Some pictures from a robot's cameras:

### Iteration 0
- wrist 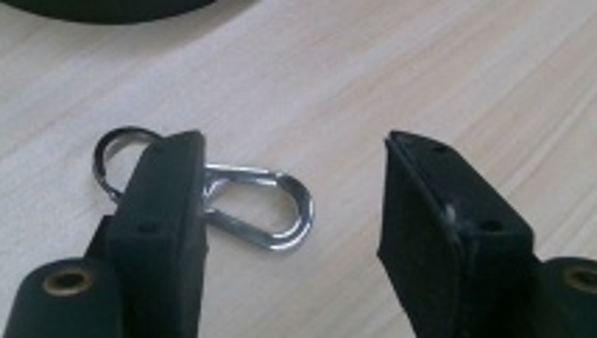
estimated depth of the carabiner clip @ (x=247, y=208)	7.3 in.
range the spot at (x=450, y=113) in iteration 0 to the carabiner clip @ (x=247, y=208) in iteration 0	3.3 in.

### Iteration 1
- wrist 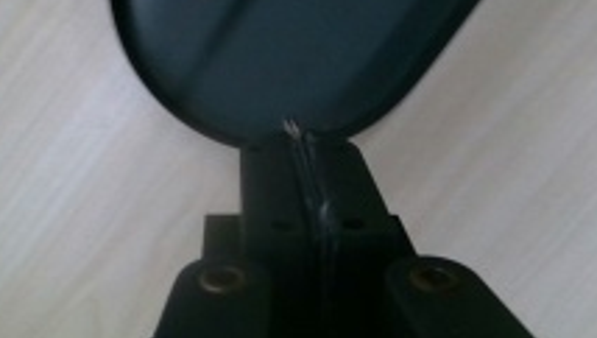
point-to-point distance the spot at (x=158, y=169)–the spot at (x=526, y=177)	7.2 in.
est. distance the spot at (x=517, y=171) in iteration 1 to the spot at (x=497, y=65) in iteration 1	2.1 in.
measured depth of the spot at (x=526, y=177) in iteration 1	12.4 in.
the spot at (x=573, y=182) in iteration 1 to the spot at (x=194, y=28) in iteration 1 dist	8.0 in.
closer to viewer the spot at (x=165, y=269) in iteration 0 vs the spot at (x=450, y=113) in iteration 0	The spot at (x=165, y=269) in iteration 0.
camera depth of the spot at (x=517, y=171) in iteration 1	12.3 in.
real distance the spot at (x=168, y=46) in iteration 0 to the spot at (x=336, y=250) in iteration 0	3.3 in.
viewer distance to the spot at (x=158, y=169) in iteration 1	11.7 in.
